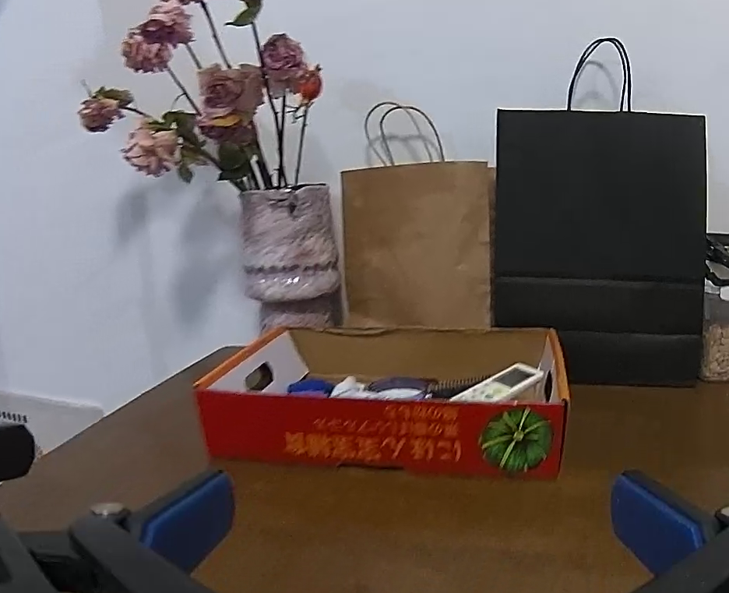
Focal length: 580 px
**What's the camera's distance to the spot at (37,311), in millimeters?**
1085 mm

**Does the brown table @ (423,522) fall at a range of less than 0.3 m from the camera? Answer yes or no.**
no

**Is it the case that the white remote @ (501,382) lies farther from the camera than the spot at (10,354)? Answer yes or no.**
no

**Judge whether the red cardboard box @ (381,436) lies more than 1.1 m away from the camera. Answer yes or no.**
no

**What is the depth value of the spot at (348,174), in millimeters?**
784 mm

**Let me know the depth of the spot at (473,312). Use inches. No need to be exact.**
28 in

